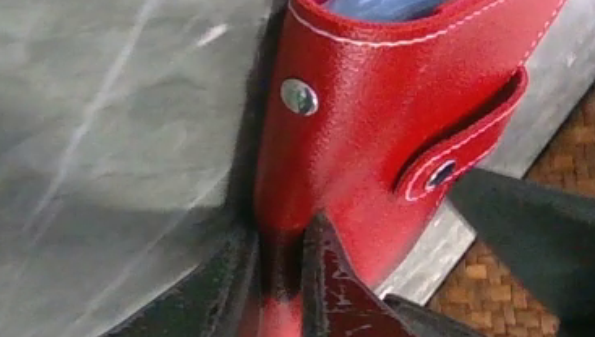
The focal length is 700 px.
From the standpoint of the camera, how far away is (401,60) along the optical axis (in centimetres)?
11.7

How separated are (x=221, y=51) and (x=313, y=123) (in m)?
0.02

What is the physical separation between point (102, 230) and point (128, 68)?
0.106 feet

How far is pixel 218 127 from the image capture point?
0.12 meters

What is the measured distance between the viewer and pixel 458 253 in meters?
0.37

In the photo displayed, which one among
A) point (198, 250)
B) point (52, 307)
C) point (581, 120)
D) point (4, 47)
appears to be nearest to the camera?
point (4, 47)

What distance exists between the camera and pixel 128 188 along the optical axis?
11.1 cm

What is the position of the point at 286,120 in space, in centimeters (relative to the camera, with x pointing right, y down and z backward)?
(-0.2, -0.8, -12.0)

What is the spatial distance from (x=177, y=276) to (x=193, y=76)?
0.180 feet

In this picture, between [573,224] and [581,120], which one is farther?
[581,120]

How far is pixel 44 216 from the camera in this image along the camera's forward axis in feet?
0.33

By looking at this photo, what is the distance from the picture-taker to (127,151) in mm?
105

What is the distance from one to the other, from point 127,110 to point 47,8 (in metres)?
0.02

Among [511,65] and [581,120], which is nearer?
[511,65]

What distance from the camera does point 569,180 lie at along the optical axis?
350mm

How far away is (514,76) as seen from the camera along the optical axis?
6.64 inches

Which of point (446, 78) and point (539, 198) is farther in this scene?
point (539, 198)

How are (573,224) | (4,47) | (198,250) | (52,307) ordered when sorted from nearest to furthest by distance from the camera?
1. (4,47)
2. (52,307)
3. (198,250)
4. (573,224)

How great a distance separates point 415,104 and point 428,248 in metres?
0.19

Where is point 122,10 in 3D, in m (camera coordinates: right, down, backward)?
(-0.021, -0.019, -0.086)

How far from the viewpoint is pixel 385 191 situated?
0.16 meters

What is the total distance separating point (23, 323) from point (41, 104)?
4.6 cm

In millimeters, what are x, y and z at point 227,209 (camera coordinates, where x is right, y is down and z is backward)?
(-14, 8, -142)
